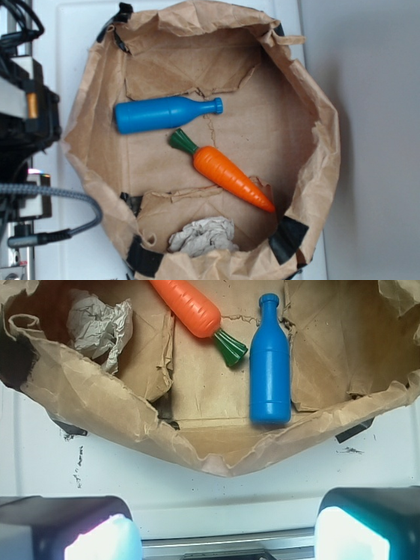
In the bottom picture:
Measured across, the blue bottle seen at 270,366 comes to 3.2 centimetres.
